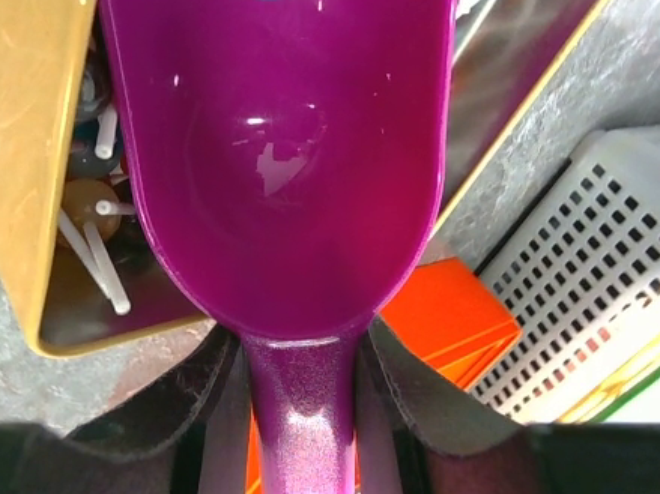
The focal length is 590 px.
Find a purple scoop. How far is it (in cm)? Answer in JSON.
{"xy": [284, 120], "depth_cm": 12.7}
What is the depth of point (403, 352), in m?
0.106
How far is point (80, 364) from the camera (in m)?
0.210
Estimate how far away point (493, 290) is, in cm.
40.1
